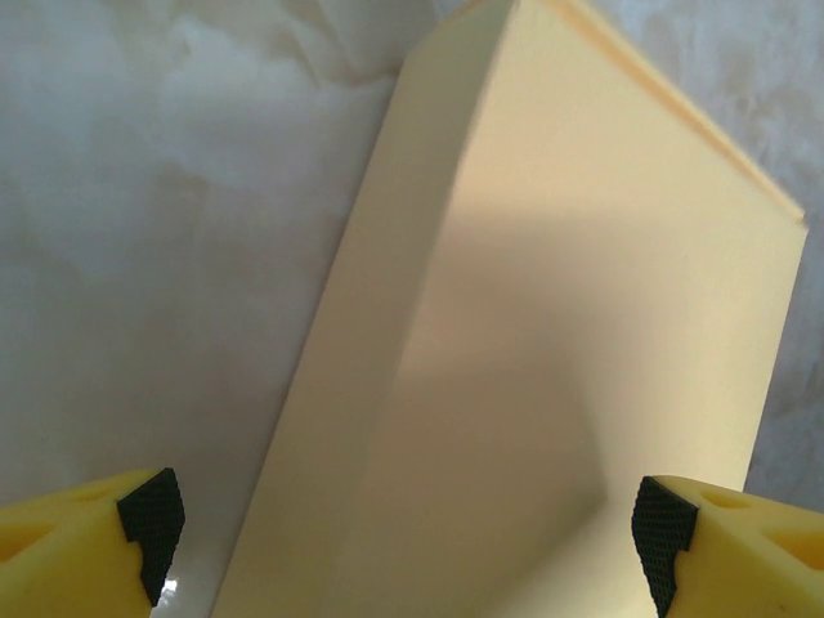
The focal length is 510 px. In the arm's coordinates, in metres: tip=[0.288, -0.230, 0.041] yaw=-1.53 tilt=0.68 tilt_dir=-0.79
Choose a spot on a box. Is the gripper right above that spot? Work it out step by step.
Box: pixel (554, 335)
Going straight down, the gripper lands at: (407, 498)
Gap right in the image ≈ 0.021 m
Gap up in the image ≈ 0.030 m
Image right, in the arm's axes = (cos(yaw), sin(yaw)) = (cos(-1.53), sin(-1.53)) = (0.041, -0.999)
Image up, in the arm's axes = (-sin(yaw), cos(yaw)) = (0.999, 0.041)
Move = gap right × image right + gap up × image up = 0.021 × (0.041, -0.999) + 0.030 × (0.999, 0.041) = (0.031, -0.020) m
New position = tip + move = (0.288, -0.230) + (0.031, -0.020) = (0.319, -0.250) m
Length of the move = √(0.031² + (-0.020)²) = 0.037 m
Lined up (within 0.02 m)? 0.037 ≥ 0.02, so no
